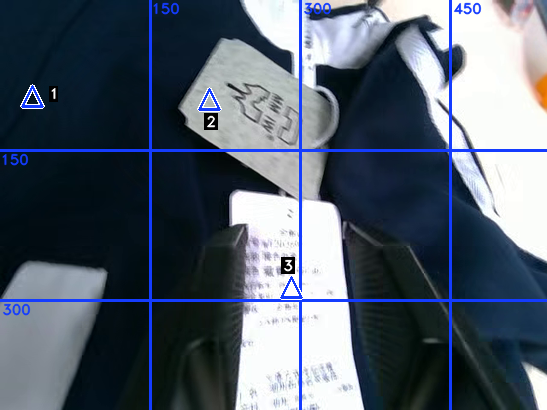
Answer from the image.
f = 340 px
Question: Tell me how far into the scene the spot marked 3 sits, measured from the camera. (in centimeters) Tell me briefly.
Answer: The spot marked 3 sits about 12.2 centimetres away.

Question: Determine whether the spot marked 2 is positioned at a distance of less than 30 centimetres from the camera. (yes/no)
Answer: Yes

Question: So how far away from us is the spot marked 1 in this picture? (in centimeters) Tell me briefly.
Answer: The depth is 10.7 centimetres.

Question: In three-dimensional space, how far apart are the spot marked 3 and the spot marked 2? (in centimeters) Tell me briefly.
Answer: Approximately 8.0 centimetres.

